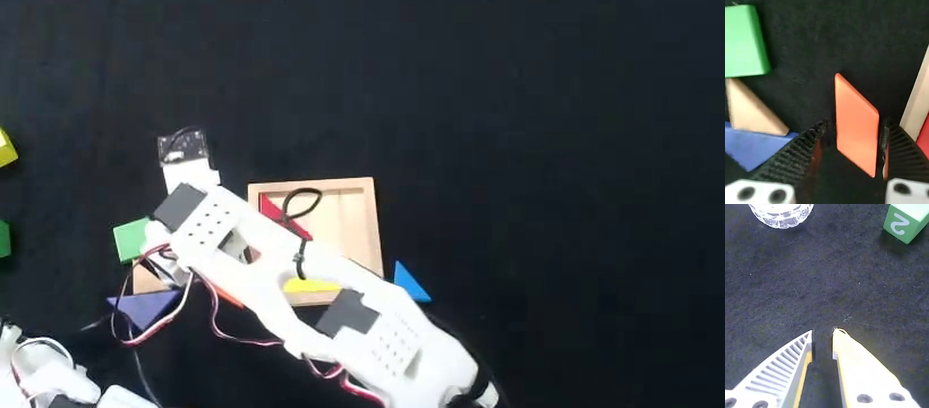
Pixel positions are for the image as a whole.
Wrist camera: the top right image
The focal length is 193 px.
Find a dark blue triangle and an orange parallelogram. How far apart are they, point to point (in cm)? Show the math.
Dark blue triangle: at (743, 142), depth: about 13.1 cm
Orange parallelogram: at (855, 123), depth: about 12.0 cm
Difference in the image plane: about 7.6 cm
Depth difference = 13.1 - 12.0 = 1.1 cm
Straight-line distance = sqrt(difference in the image plane^2 + depth difference^2) = sqrt(7.6^2 + 1.1^2) = 7.7 cm
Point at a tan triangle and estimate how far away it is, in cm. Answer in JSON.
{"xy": [749, 110], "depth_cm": 12.0}
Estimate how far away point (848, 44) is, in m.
0.103
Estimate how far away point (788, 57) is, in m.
0.108
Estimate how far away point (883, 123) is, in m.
0.121
